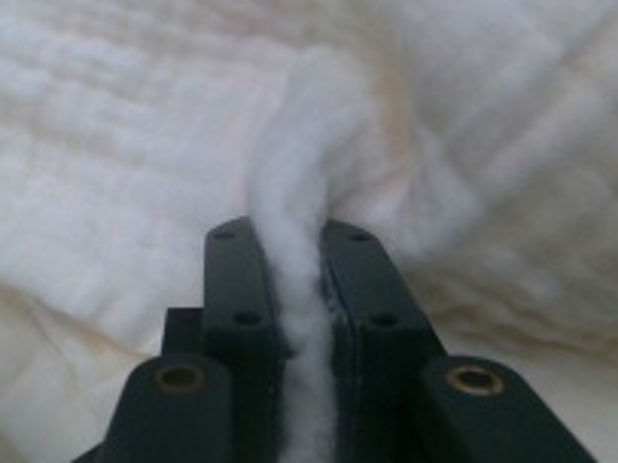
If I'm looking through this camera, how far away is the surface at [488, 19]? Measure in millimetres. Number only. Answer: 99
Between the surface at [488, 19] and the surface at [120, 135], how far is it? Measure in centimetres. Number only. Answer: 6.4
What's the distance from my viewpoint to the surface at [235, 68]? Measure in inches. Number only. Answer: 5.1
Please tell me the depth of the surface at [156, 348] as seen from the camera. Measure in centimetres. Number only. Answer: 9.5
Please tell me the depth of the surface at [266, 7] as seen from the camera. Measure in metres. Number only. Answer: 0.127
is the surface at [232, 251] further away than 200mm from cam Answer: No.
